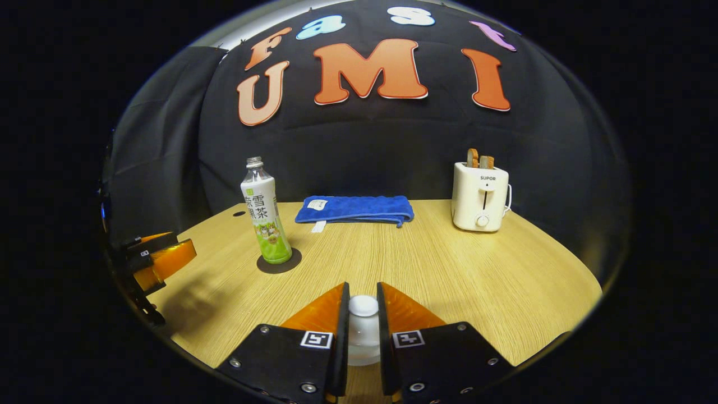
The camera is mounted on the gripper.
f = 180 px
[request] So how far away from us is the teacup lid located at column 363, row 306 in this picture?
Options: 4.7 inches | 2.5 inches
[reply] 4.7 inches
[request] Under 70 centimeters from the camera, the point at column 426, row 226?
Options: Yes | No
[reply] Yes
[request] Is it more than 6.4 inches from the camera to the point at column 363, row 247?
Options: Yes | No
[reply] Yes
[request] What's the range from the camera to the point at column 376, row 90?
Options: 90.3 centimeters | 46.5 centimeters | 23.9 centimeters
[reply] 46.5 centimeters
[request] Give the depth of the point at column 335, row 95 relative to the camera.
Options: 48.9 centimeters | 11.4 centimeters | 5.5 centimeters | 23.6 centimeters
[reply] 48.9 centimeters
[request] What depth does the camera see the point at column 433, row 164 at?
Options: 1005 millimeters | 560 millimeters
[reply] 560 millimeters
